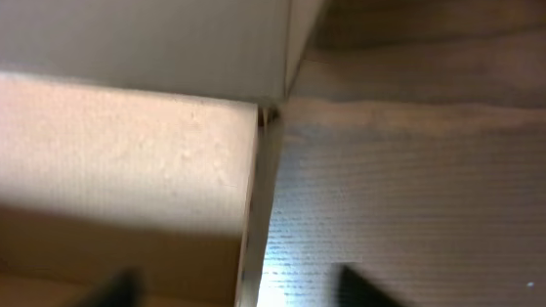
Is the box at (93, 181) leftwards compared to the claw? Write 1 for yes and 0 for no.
1
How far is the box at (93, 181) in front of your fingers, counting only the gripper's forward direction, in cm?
9.7 centimeters.
